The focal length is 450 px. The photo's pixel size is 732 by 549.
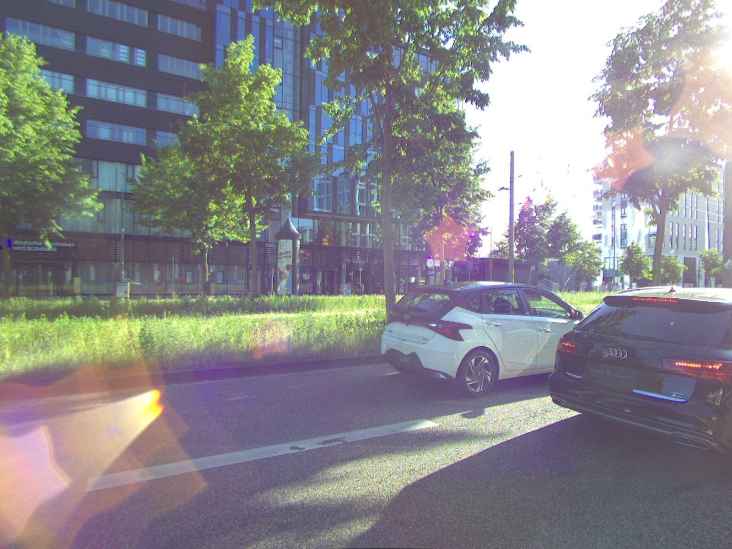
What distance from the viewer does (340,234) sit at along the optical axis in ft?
162

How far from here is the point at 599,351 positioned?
397cm

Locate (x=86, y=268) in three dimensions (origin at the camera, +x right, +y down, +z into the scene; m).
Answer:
(-23.06, -0.49, 38.17)

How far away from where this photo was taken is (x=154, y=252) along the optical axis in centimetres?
4059

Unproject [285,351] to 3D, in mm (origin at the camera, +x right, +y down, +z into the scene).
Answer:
(-1317, 1215, 7457)

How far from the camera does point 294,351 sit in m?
7.52

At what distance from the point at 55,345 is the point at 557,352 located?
7.08m

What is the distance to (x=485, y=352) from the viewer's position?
5.84 meters

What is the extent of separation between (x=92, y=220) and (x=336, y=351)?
38.3m

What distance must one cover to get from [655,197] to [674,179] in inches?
52.2

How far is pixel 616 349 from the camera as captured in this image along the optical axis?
11.8 feet

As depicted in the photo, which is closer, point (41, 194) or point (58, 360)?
point (58, 360)

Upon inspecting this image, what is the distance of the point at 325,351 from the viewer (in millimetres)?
7650

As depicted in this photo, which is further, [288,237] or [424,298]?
[288,237]

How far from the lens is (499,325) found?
590cm

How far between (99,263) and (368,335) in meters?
37.4

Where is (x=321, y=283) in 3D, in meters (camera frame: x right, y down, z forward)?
(-5.18, 1.09, 53.57)

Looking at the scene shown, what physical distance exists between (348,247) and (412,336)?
43.3 metres

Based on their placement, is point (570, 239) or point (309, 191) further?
point (570, 239)

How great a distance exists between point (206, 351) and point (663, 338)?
6039 mm

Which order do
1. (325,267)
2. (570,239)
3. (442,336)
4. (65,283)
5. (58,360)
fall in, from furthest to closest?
(325,267) → (65,283) → (570,239) → (58,360) → (442,336)

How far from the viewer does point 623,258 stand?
170 ft

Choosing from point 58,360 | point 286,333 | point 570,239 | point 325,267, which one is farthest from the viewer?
point 325,267
